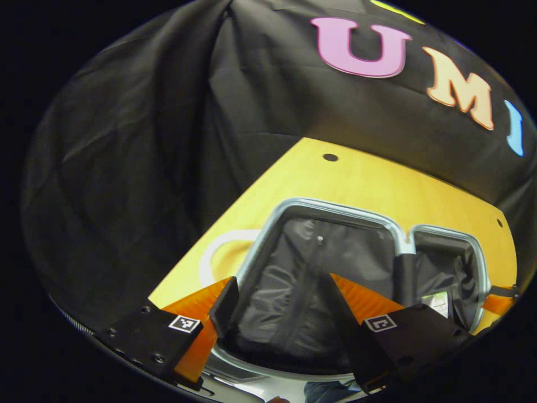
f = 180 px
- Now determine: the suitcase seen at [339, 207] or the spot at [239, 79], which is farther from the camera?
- the spot at [239, 79]
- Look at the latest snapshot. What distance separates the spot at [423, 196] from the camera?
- 15.6 inches
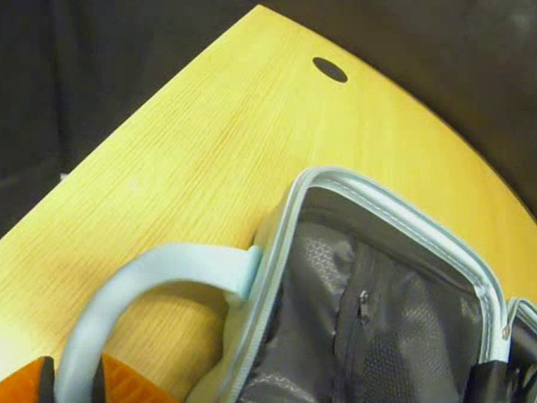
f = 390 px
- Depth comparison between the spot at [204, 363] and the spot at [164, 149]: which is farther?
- the spot at [164, 149]
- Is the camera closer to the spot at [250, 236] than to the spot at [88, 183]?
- no
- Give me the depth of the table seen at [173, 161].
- 10.2 inches
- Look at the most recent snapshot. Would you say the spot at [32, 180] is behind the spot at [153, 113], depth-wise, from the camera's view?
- yes
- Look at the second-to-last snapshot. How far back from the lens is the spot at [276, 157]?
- 29.8 inches
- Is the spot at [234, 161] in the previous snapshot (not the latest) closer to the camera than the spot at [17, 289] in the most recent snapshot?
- no
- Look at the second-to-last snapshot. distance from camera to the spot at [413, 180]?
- 17.9 inches
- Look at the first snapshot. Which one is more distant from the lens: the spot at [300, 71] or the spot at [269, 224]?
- the spot at [300, 71]
